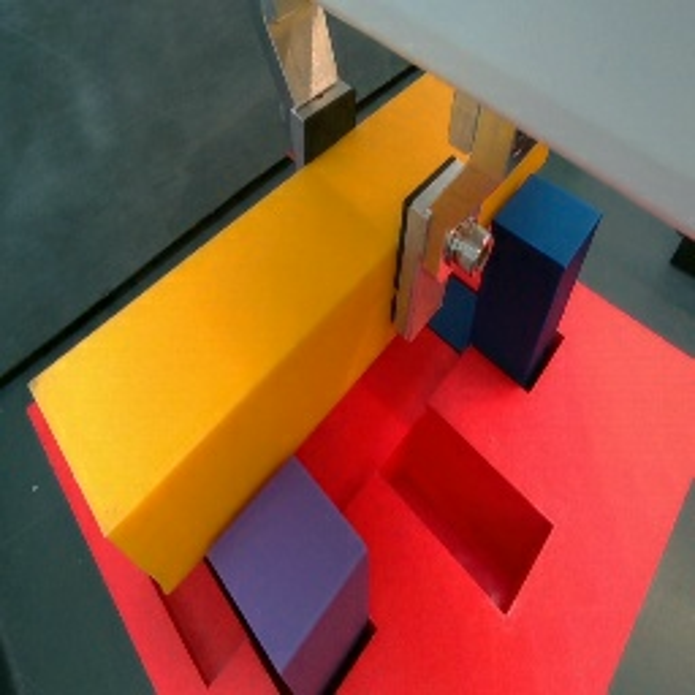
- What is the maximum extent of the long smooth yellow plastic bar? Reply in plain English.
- It's about 6 inches long.
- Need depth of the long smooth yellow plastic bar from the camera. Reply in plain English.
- The long smooth yellow plastic bar sits about 4 inches away.
